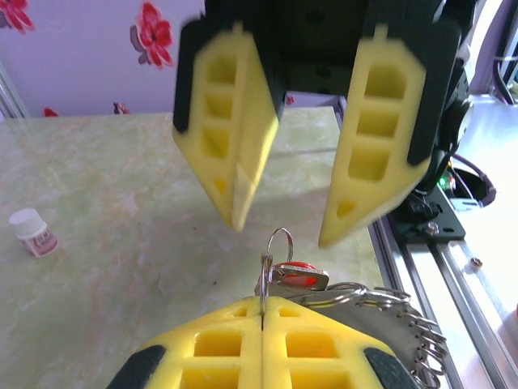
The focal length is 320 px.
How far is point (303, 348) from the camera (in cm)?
7.2
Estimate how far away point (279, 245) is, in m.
0.34
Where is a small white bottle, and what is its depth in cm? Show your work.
Position in the image: (35, 235)
Endpoints: (18, 211), (48, 254)
Size in pixels = sqrt((48 - 18)**2 + (254 - 211)**2) = 52 px
Real size ~ 5.6 cm
Distance = focal length * real size / size in pixels = 320 * 5.6 / 52 = 34.5 cm
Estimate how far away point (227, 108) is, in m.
0.11
